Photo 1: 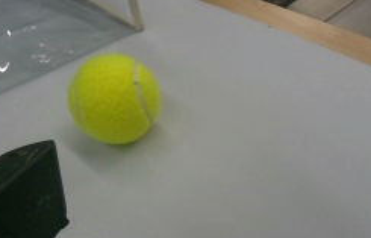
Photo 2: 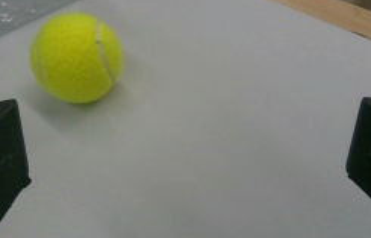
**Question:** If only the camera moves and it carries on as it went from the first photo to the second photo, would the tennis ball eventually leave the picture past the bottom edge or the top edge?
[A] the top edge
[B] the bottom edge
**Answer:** [A] the top edge

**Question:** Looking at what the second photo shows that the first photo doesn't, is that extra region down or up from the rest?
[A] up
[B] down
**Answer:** [B] down

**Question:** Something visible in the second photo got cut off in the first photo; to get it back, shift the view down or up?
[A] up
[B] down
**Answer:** [B] down

